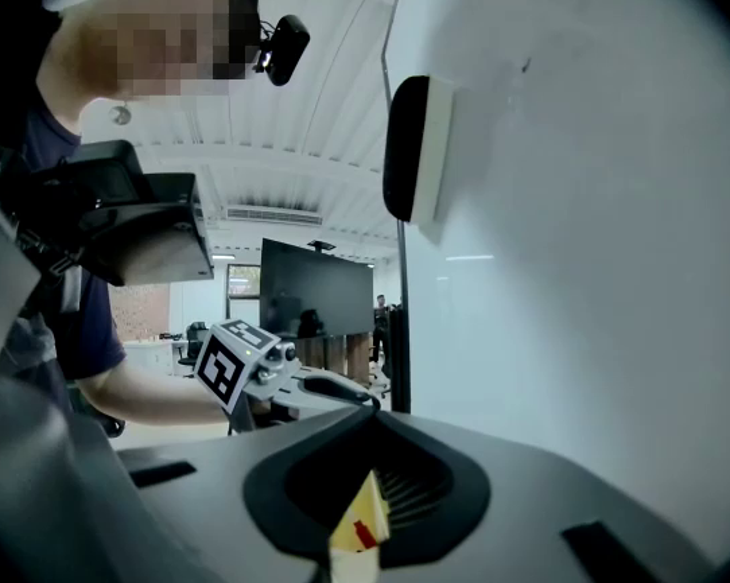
Out of the spot at pixel (493, 333) and the spot at pixel (450, 139), the one further from the camera is the spot at pixel (450, 139).
Out of the spot at pixel (354, 158) and the spot at pixel (438, 220), the one further from the camera is the spot at pixel (354, 158).
Out of the spot at pixel (361, 377) and the spot at pixel (310, 356), the one further from the camera is the spot at pixel (361, 377).
The spot at pixel (494, 376) lies at roughly 85 mm from the camera.
